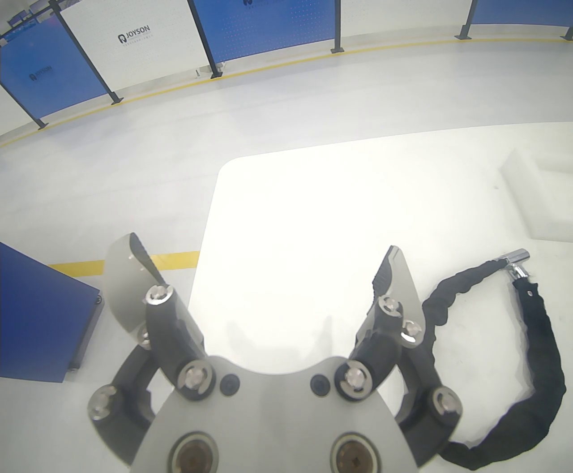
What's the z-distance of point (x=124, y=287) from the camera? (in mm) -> 87 mm.
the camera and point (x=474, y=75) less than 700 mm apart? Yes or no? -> No.
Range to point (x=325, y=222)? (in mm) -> 392 mm.
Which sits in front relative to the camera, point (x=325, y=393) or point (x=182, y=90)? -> Point (x=325, y=393).
